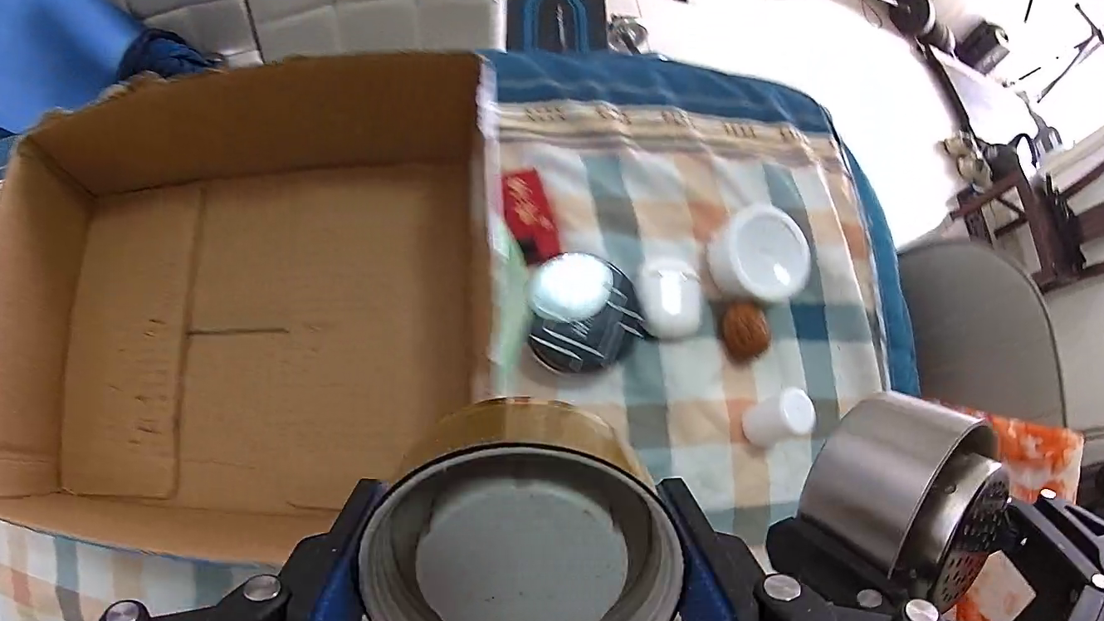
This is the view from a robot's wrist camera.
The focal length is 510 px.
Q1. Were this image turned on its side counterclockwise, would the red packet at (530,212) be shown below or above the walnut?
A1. below

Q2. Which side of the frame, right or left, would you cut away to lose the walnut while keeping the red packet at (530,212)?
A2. right

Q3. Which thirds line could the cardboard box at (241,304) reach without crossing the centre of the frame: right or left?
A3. left

